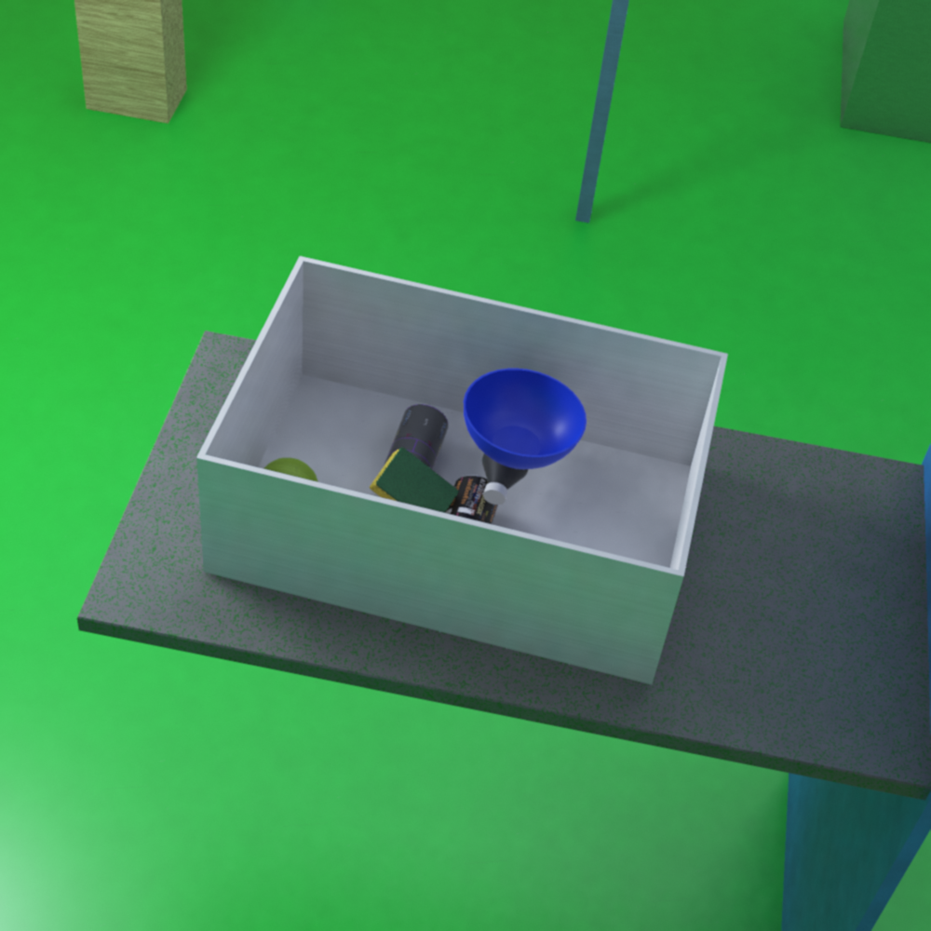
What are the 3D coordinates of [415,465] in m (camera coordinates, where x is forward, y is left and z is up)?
(2.083, 0.066, 0.001)

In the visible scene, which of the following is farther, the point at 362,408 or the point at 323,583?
the point at 362,408

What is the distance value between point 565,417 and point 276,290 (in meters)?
1.759

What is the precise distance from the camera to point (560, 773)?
289.8 cm

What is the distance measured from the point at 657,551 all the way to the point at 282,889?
0.996 meters

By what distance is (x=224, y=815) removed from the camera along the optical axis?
2783mm

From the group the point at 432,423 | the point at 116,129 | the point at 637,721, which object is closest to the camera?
the point at 637,721

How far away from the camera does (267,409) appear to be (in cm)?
217.2

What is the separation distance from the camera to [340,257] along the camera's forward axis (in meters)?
3.836

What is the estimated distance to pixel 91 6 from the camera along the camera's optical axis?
3.925 meters

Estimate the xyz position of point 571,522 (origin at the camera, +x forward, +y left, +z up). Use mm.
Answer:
(2176, -146, -79)

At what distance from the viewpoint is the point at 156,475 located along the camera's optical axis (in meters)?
2.176

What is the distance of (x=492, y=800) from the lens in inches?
112.12

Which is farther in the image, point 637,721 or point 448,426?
point 448,426

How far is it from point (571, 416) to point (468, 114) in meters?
2.363

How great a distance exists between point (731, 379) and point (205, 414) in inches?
67.49

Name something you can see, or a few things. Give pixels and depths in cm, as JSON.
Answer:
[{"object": "sponge", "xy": [412, 483], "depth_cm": 207.7}]

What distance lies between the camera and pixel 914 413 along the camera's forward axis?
362.9cm
